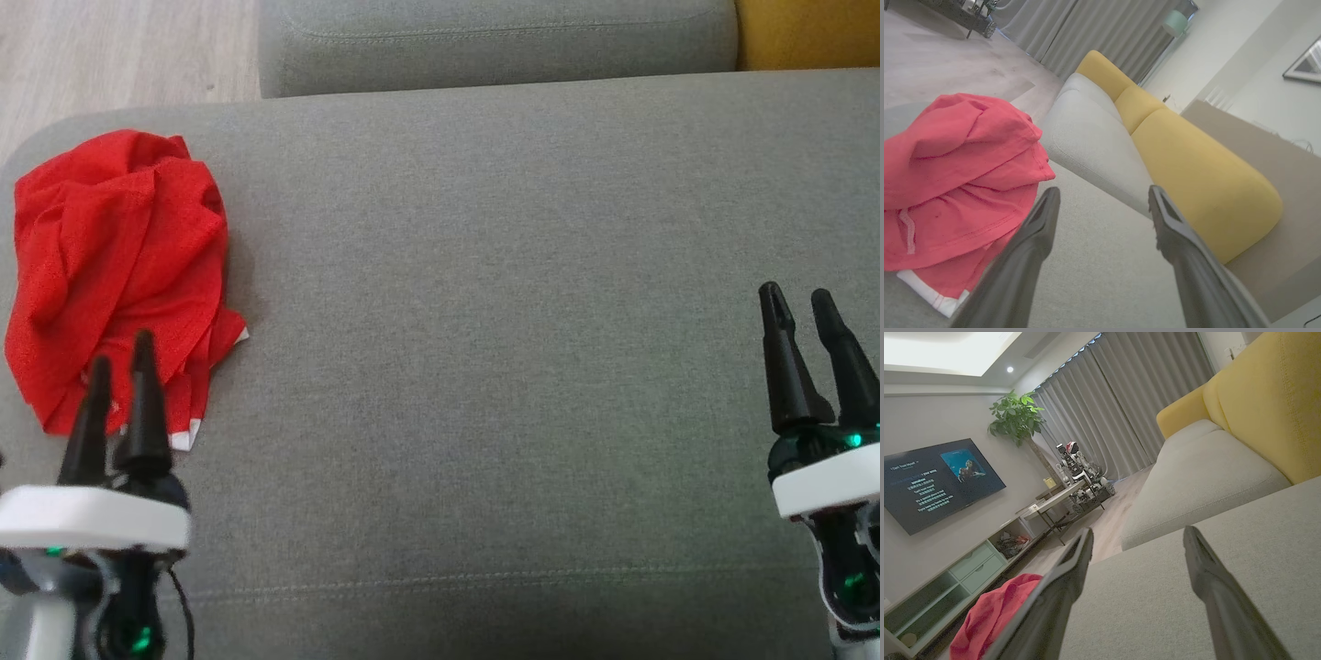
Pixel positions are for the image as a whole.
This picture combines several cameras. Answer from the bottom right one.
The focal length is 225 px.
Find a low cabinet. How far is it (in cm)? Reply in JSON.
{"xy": [962, 578], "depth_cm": 191.6}
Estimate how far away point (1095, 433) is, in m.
3.964
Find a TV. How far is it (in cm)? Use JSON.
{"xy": [925, 482], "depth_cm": 215.0}
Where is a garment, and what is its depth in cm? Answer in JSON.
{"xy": [993, 615], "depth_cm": 43.1}
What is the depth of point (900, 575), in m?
1.786
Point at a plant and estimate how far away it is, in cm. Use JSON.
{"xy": [1018, 416], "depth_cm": 323.4}
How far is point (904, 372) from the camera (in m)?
2.196
